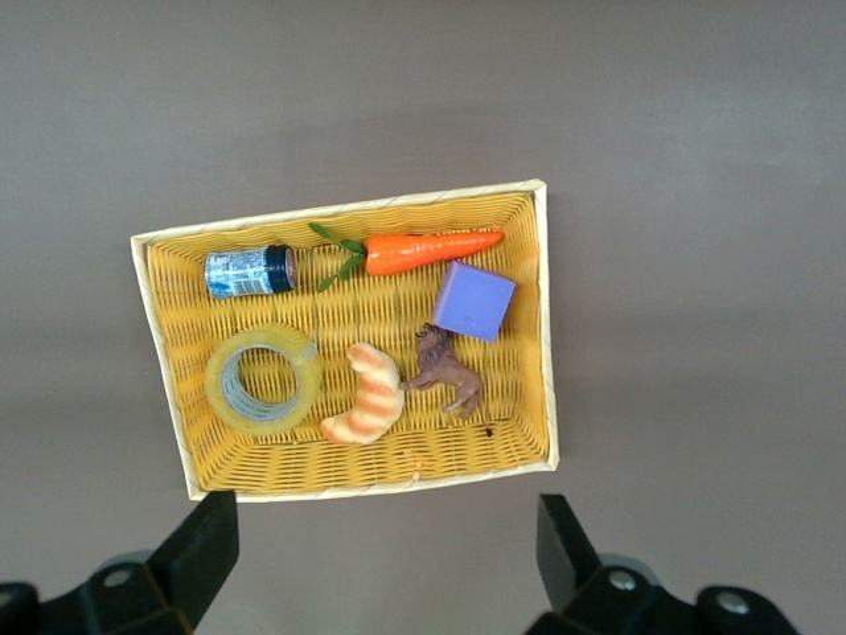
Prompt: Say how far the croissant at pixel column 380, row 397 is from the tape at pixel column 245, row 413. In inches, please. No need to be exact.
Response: Roughly 6 in.

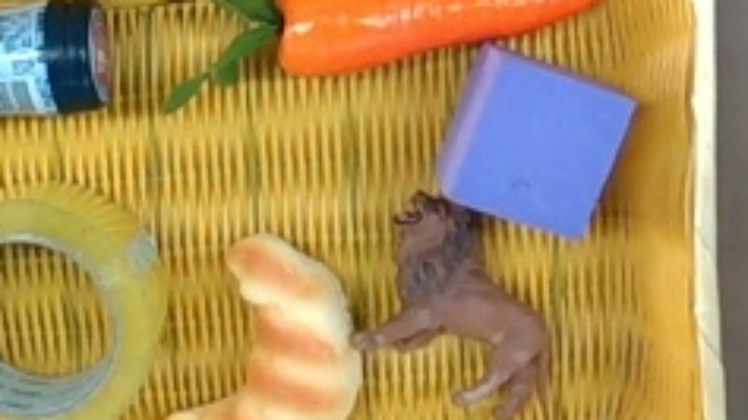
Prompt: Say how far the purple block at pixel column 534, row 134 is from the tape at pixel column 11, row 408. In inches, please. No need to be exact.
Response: Roughly 10 in.

